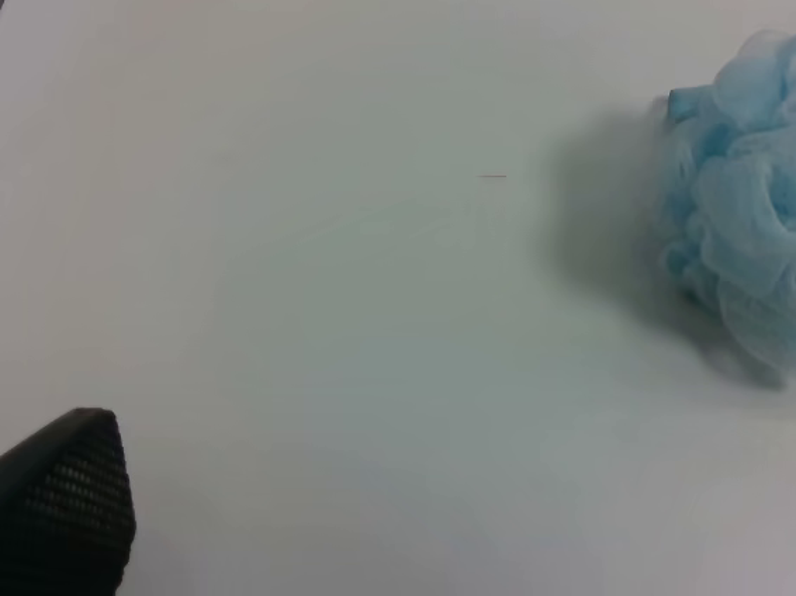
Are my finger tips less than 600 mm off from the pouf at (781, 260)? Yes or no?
Yes.
